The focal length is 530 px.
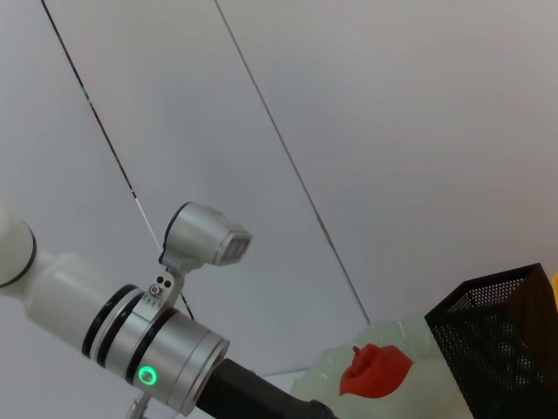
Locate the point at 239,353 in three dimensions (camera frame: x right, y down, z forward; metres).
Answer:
(-0.081, 0.255, 0.944)

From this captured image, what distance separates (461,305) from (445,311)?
0.024 meters

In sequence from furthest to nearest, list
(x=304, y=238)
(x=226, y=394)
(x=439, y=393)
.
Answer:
(x=304, y=238)
(x=439, y=393)
(x=226, y=394)

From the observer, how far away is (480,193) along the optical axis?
1.914ft

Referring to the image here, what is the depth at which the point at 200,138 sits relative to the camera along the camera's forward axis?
33.55 inches

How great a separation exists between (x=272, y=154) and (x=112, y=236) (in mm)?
373

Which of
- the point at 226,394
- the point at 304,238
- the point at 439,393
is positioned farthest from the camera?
the point at 304,238

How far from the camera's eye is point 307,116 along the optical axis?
2.310 feet

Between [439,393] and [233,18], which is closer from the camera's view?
[439,393]

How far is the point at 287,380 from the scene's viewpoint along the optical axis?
84.8 centimetres

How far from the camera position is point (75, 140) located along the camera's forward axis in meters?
0.963

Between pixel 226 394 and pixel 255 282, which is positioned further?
pixel 255 282

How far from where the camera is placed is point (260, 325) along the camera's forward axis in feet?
2.910

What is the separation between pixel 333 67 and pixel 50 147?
1.809ft

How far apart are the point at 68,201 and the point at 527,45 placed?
0.752 m

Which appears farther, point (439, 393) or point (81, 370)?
point (81, 370)

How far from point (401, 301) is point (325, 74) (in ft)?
1.015

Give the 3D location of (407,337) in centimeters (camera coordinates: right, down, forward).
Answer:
(14.4, 14.9, 62.4)

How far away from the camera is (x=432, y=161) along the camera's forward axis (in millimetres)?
609

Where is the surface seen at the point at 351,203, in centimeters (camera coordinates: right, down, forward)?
(8.9, -0.9, 69.9)

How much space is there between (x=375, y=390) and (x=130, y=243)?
23.55 inches

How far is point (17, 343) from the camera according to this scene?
0.830 m

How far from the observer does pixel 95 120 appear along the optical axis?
99.4 cm
